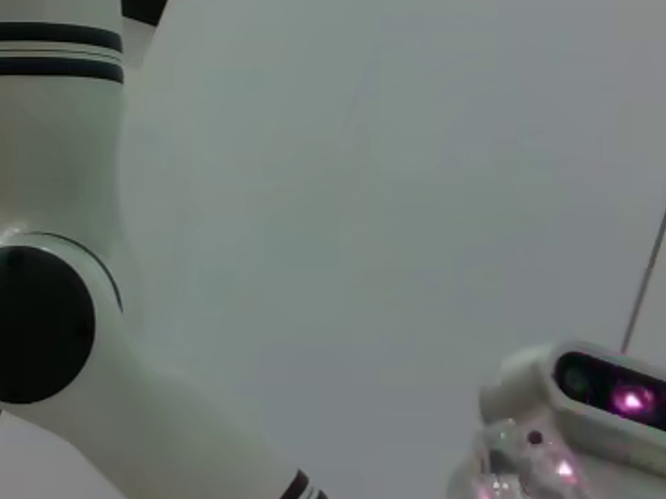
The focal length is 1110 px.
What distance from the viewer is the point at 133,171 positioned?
79.4 centimetres

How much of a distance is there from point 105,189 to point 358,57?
0.40m

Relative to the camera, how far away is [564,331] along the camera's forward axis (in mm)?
739

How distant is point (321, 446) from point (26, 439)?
0.20 m

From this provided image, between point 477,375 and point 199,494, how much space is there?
0.36 metres

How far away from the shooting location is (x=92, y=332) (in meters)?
0.40

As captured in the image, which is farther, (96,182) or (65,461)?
(65,461)

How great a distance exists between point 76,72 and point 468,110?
41.3cm

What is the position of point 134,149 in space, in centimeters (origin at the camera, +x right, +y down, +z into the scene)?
(-14.3, -7.3, 79.8)

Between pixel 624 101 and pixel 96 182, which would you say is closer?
pixel 96 182

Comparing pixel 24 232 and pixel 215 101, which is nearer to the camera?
pixel 24 232

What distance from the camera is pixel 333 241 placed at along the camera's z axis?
77.0cm

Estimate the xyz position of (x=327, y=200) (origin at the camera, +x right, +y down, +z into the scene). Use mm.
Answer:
(-4, -34, 778)

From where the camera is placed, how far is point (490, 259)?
756 mm

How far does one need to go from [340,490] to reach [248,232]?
18.8 cm

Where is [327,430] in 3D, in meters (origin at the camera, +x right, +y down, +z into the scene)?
(-0.004, 0.120, 0.737)

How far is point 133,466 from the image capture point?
0.40m

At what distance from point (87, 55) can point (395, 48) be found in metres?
0.41

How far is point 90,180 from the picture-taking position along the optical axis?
428mm

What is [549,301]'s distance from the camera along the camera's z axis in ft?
2.44

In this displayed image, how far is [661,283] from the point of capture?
29.12 inches
